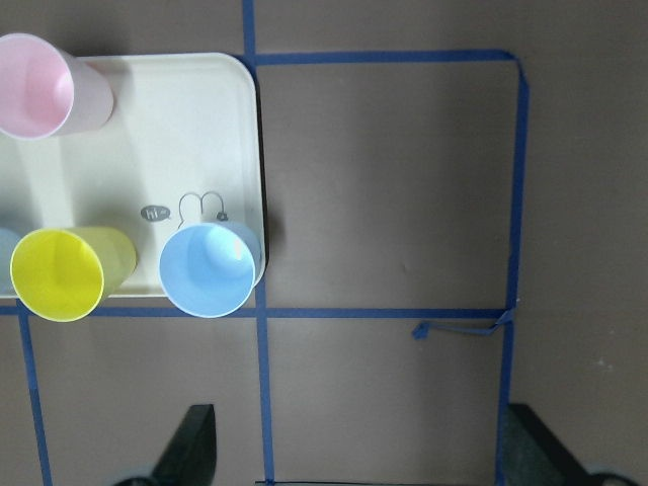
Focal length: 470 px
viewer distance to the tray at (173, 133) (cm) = 43
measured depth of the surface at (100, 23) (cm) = 41
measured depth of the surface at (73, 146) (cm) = 43
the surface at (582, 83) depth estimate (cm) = 41
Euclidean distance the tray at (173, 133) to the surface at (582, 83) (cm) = 36
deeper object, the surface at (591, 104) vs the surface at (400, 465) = surface at (400, 465)
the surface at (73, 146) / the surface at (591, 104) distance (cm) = 47
